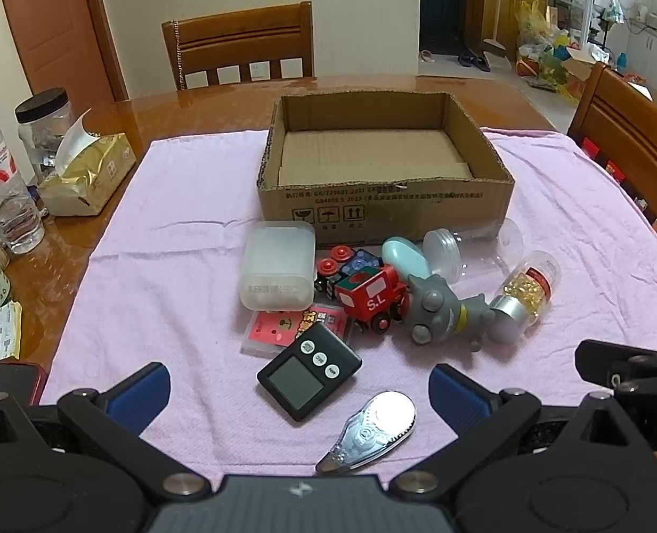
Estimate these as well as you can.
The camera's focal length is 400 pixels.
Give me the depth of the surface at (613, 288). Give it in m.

0.353

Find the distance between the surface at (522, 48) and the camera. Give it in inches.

120.7

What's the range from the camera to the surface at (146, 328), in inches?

13.2

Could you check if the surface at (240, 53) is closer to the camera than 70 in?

Yes.

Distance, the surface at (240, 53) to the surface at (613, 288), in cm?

94.8

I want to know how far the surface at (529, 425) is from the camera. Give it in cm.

8.1

